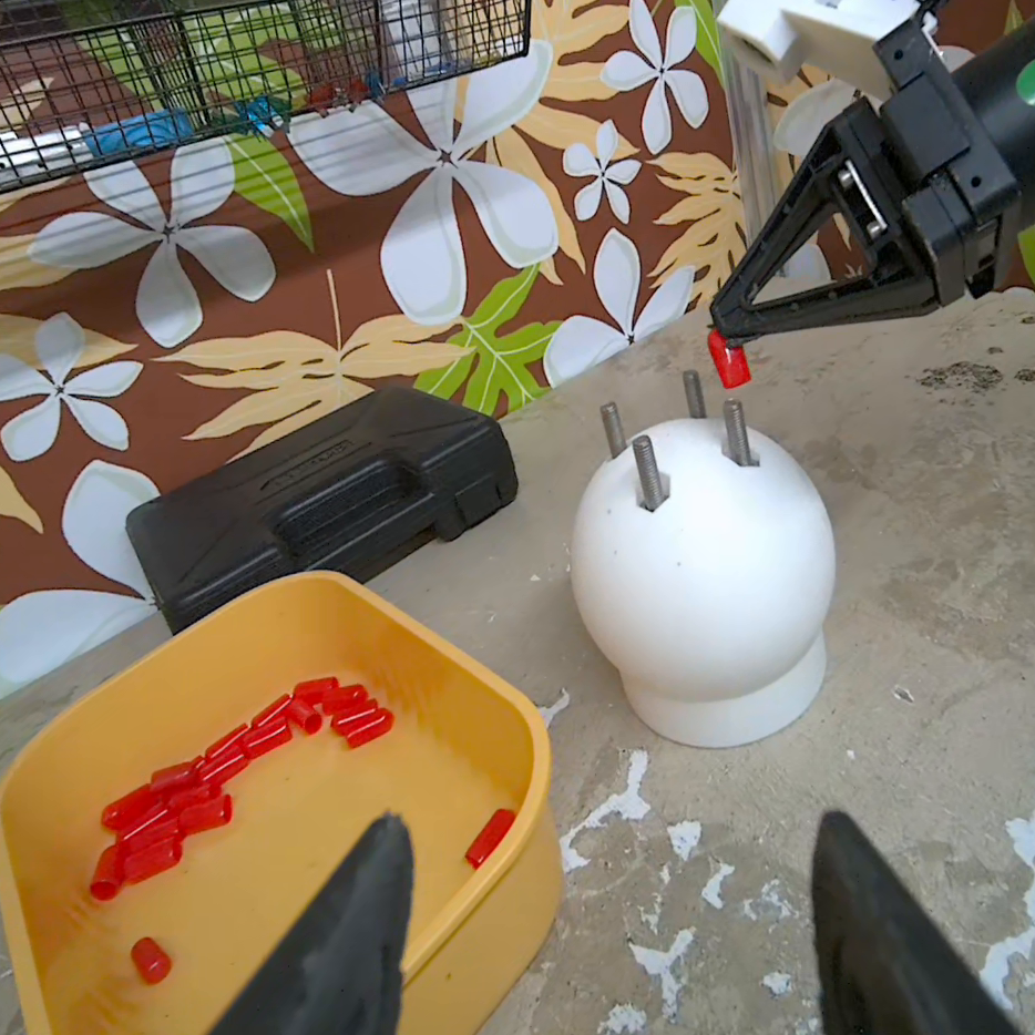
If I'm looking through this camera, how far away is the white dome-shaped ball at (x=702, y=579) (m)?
Looks like 0.281m.
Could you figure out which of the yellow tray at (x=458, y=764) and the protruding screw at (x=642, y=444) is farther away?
The yellow tray is the farther one.
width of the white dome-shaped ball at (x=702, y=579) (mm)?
Approximately 107mm.
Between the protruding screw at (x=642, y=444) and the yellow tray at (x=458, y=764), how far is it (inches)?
6.6in or so.
